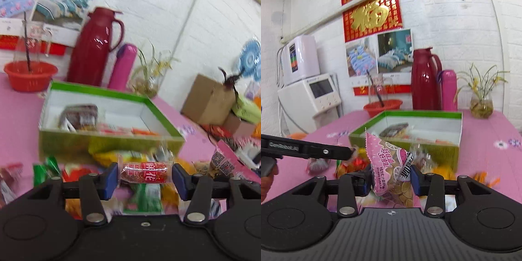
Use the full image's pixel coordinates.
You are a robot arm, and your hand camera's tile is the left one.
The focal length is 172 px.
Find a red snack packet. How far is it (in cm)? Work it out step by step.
Pixel: (146, 173)
Endpoints: (121, 172), (167, 172)
Span in pixels = 167 - 121 = 46 px
Actual span ≈ 3.8 cm
Distance from the camera = focal length * actual span / span in pixels = 172 * 3.8 / 46 = 14.2 cm
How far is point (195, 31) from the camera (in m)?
0.739
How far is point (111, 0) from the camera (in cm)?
51.1
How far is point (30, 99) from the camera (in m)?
0.391
